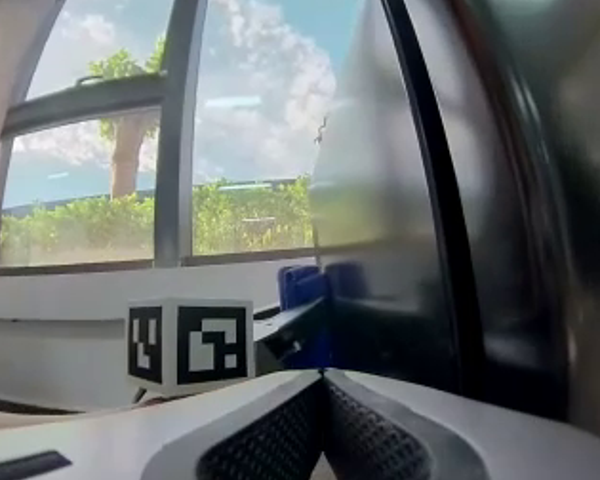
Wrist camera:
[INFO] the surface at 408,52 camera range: 95 mm
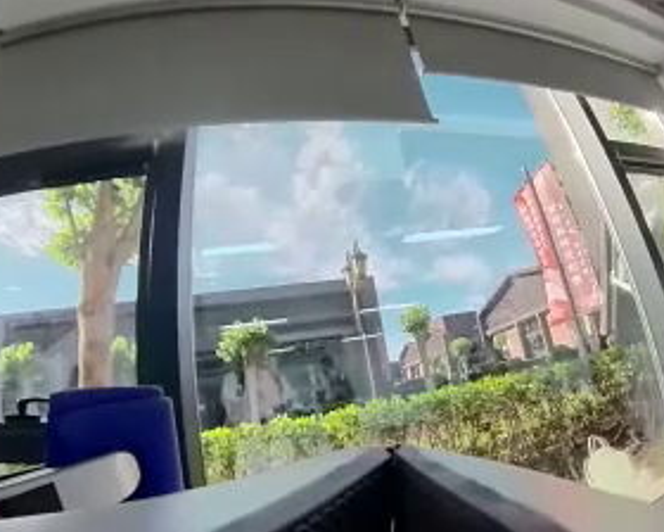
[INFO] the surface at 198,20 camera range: 1197 mm
